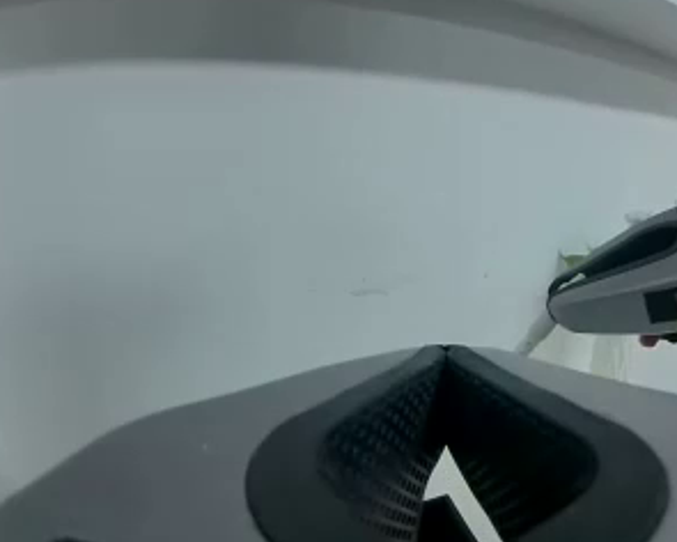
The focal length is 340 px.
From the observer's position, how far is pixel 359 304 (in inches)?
18.35

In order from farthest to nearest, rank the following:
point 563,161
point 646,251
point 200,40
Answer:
1. point 563,161
2. point 200,40
3. point 646,251

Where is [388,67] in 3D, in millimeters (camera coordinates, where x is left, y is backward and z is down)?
(-55, -401, -264)

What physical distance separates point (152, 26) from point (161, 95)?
0.298 feet

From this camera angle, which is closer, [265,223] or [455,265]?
[265,223]

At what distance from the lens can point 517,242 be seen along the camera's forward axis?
47.5cm

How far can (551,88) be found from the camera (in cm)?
42.9

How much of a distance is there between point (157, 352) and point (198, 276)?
114 millimetres

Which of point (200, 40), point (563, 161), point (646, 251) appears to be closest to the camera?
point (646, 251)

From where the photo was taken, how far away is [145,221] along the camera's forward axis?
1.361 feet

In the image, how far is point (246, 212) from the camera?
1.396 feet

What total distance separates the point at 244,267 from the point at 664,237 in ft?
1.38

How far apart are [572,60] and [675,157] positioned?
1.217ft

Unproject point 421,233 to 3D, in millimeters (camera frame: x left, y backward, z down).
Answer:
(-109, -455, -49)

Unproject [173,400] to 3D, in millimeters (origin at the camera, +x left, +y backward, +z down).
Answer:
(218, -466, 172)

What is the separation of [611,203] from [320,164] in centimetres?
51.5

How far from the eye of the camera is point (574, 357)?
21.17 inches

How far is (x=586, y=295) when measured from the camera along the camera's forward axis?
16.1cm

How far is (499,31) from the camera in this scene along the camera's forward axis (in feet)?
1.31

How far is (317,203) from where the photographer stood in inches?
16.99

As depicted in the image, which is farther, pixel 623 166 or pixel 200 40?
pixel 623 166

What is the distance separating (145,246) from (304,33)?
324mm

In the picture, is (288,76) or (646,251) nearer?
(646,251)
